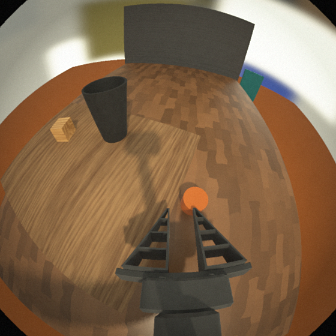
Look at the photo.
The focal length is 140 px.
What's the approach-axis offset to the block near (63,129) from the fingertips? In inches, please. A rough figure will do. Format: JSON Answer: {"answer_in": 4}
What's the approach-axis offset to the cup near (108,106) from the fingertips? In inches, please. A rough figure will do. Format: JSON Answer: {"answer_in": 3}
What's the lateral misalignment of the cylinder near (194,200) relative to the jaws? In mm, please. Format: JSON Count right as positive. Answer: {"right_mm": 16}
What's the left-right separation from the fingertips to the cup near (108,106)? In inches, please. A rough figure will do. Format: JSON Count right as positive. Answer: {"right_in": -4}
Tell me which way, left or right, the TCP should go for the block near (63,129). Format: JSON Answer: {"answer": "left"}
